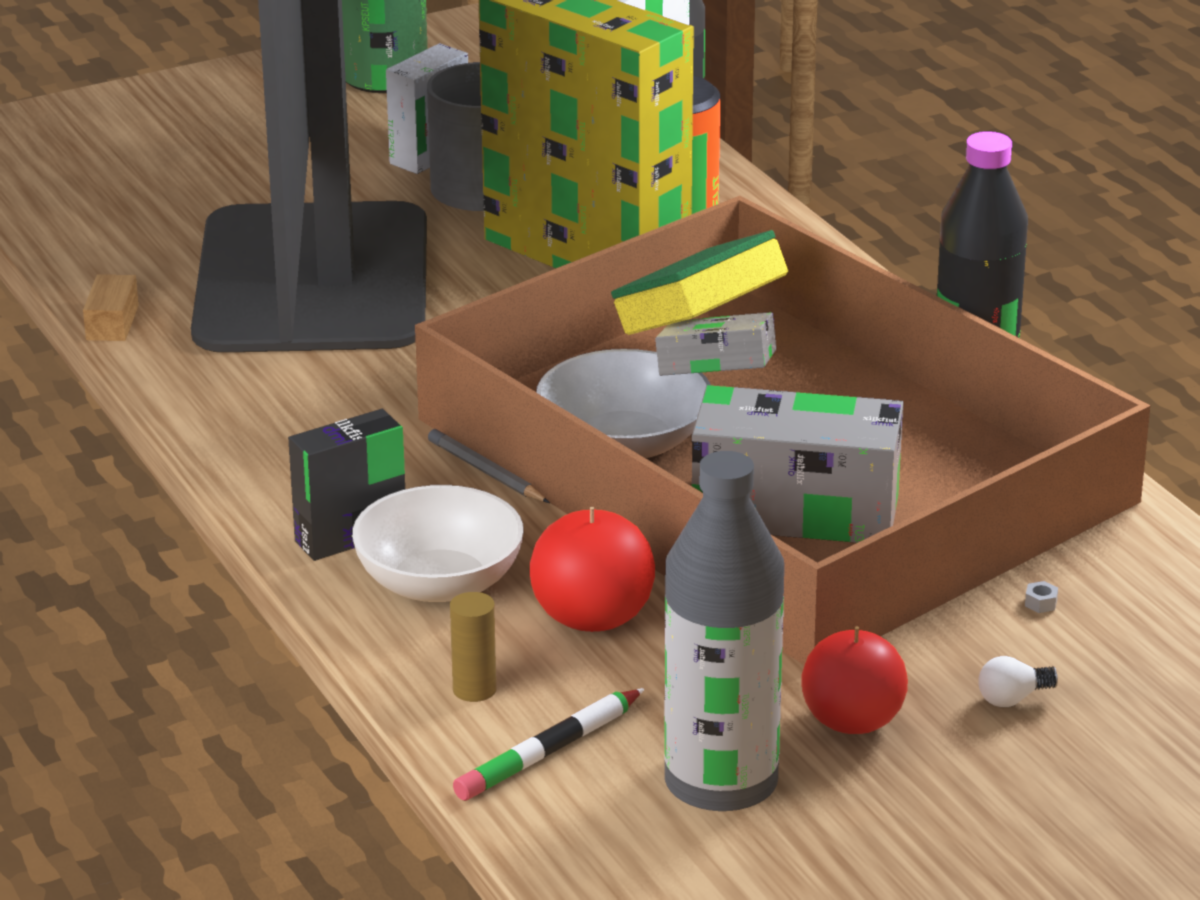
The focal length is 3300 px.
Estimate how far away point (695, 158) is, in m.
2.462
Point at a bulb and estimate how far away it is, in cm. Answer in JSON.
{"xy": [1013, 680], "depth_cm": 198.2}
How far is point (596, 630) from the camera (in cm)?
205.6
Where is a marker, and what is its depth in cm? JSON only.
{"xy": [543, 744], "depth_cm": 195.0}
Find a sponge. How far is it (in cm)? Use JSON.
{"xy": [699, 282], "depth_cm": 225.5}
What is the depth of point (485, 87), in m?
2.454
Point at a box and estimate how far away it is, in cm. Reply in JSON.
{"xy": [342, 478], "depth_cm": 212.3}
